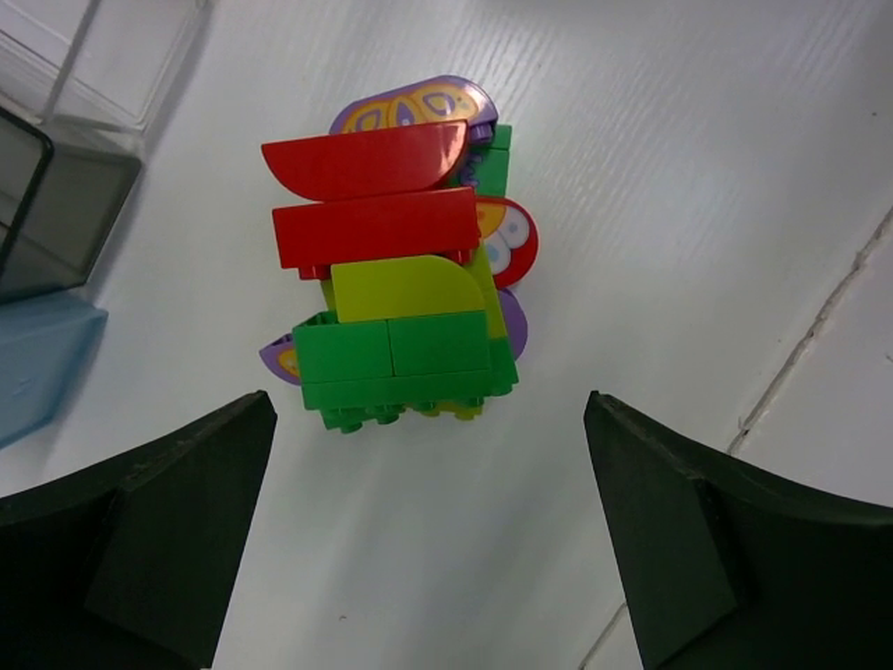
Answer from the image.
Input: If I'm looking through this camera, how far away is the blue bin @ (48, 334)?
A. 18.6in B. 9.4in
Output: B
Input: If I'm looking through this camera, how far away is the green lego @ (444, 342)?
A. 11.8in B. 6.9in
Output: B
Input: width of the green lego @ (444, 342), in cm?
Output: 1.8cm
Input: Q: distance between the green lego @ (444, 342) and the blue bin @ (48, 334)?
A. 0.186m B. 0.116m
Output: A
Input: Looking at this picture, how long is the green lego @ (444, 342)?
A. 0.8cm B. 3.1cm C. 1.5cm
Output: B
